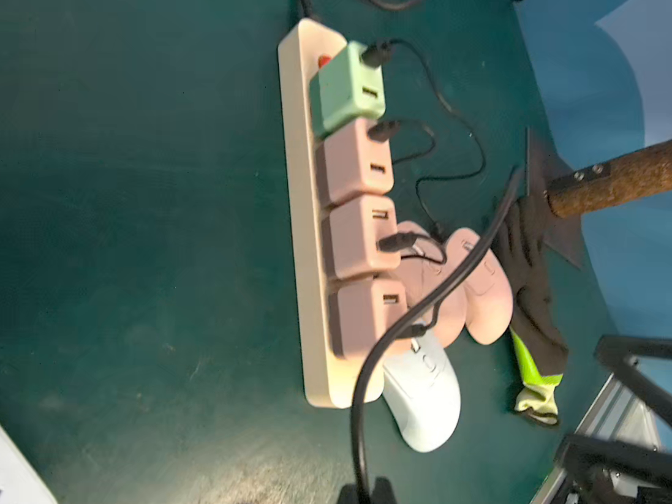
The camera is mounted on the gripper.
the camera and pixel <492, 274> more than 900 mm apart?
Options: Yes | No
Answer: No
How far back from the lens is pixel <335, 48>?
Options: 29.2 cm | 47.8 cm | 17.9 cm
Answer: 29.2 cm
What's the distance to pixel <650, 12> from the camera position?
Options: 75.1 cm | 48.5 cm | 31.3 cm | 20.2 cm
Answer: 48.5 cm
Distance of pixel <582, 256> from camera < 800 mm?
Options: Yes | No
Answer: Yes
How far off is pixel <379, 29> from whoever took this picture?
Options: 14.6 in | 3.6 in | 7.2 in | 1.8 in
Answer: 14.6 in
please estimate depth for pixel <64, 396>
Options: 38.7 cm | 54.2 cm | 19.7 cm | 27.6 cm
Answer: 19.7 cm
